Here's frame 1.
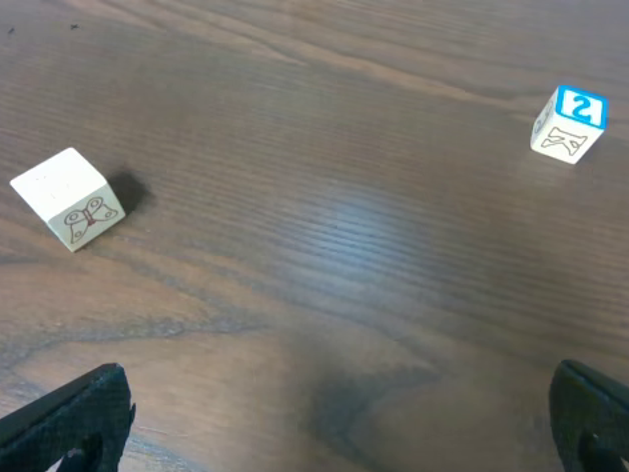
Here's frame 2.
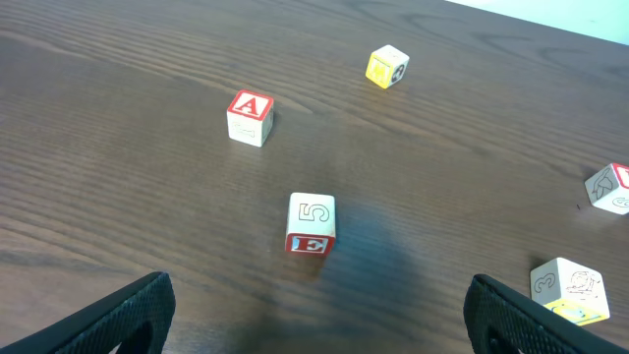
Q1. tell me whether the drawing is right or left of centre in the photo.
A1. right

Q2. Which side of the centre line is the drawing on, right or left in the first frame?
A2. left

